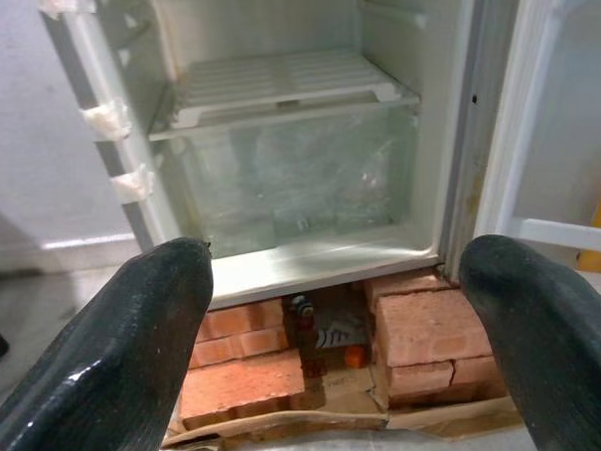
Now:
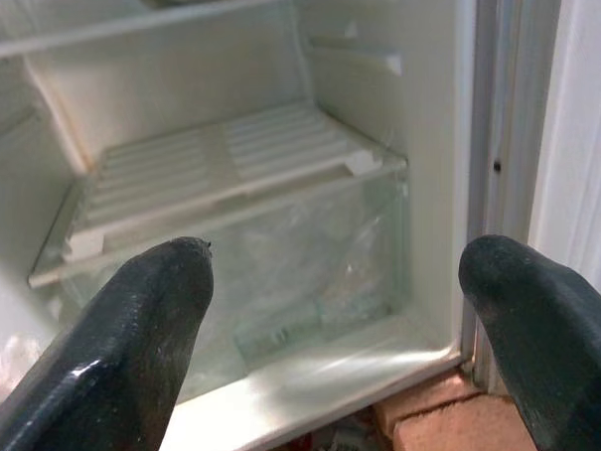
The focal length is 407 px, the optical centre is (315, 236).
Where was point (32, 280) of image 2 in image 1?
[150, 136]
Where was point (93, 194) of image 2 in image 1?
[189, 89]
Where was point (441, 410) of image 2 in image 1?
[415, 294]
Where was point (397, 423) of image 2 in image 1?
[381, 297]
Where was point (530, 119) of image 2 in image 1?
[498, 65]
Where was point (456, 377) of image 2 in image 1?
[431, 276]
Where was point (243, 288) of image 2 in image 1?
[285, 175]
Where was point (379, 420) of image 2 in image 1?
[368, 299]
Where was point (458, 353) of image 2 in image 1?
[436, 255]
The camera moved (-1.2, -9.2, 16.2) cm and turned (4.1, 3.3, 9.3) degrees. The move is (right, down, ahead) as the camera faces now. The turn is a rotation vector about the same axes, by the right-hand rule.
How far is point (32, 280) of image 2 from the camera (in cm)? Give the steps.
Match in image 1: (150, 136)
Lens distortion: small
Corrected for the turn = (150, 136) rotated by (-4.1, -3.3, -9.3) degrees = (112, 194)
Disparity in y = 194 − 280 = -86 px
Pixels from centre = 194 − 236 = -42 px
Depth = (focal length × move down − pixels from centre × move ahead) ÷ disparity = (407 × (-9.2) − (-42) × 16.2) ÷ (-86) = (-3744.4 − (-680.4)) ÷ (-86) = -3064 ÷ (-86) = 35.6 cm
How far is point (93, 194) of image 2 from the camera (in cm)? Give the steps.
Match in image 1: (189, 89)
Lens distortion: small
Corrected for the turn = (189, 89) rotated by (-4.1, -3.3, -9.3) degrees = (146, 142)
Disparity in x = 146 − 93 = 53 px
Pixels from centre = 146 − 315 = -169 px
Depth = (focal length × move right − pixels from centre × move ahead) ÷ disparity = (407 × (-1.2) − (-169) × 16.2) ÷ 53 = (-488.4 − (-2737.8)) ÷ 53 = 2249.4 ÷ 53 = 42.4 cm
